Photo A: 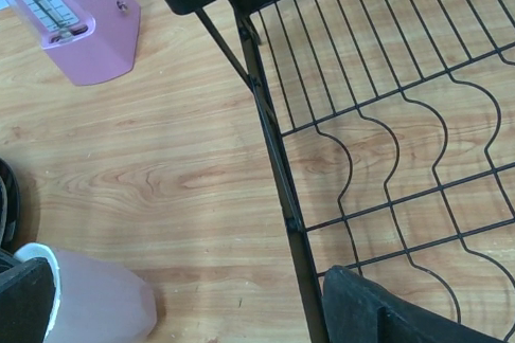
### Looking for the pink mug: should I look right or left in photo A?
Left.

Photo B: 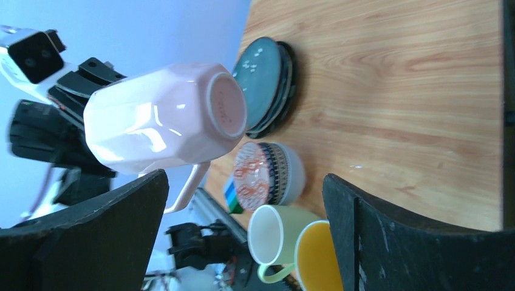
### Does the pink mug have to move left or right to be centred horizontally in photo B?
Right.

